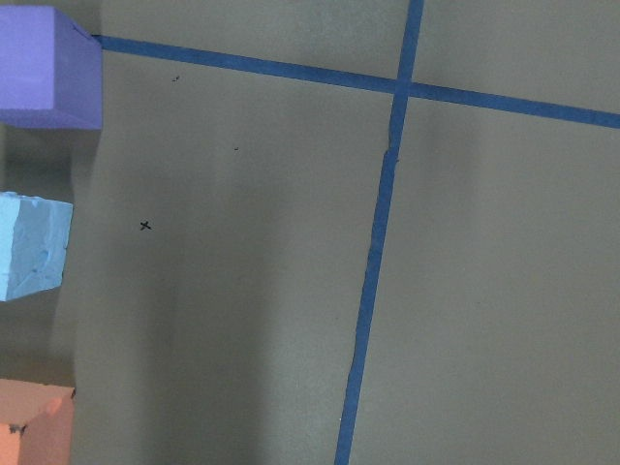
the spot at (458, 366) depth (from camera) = 32.1 centimeters
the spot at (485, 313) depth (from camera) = 32.0 centimeters
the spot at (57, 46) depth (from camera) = 25.9 centimeters
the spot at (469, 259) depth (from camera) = 31.9 centimeters
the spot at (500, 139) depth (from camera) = 31.6 centimeters
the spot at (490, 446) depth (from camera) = 32.3 centimeters
